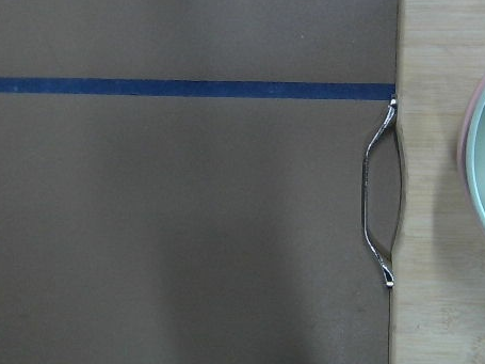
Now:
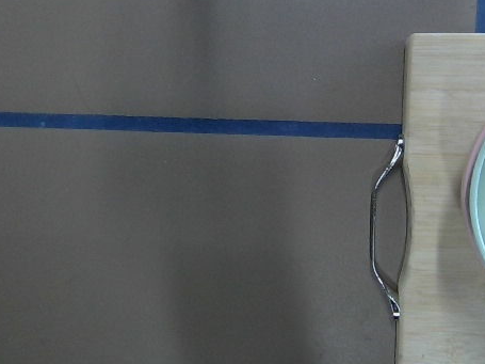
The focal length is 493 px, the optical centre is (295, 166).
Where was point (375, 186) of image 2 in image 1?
[367, 149]
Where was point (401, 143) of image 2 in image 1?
[394, 103]
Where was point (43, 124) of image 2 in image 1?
[16, 89]
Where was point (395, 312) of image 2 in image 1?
[389, 281]
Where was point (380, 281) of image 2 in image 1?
[372, 249]
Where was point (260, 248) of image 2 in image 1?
[247, 217]
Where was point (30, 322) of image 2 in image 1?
[9, 297]
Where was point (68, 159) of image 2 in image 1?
[44, 126]
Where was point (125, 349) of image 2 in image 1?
[108, 324]
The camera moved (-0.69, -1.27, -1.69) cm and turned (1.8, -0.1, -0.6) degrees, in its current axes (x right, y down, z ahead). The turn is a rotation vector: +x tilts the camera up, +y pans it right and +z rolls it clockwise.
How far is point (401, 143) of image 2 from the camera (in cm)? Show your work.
Same point in image 1: (394, 103)
Lens distortion: small
With the camera's turn undone = (394, 103) rotated by (-1.8, 0.1, 0.6) degrees = (395, 120)
Disparity in y = 120 - 143 = -23 px
Pixels from centre = 120 - 166 = -46 px
Depth = (focal length * move down - pixels from centre * move ahead) / disparity = (493 * (-1.27) - (-46) * (-1.69)) / (-23) = (-626.11 - 77.74) / (-23) = -703.85 / (-23) = 30.6 cm
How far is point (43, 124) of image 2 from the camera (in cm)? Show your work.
Same point in image 1: (16, 89)
Lens distortion: small
With the camera's turn undone = (16, 89) rotated by (-1.8, 0.1, 0.6) degrees = (19, 102)
Disparity in x = 19 - 43 = -24 px
Pixels from centre = 19 - 295 = -276 px
Depth = (focal length * move right - pixels from centre * move ahead) / disparity = (493 * (-0.69) - (-276) * (-1.69)) / (-24) = (-340.17 - 466.44) / (-24) = -806.61 / (-24) = 33.6 cm
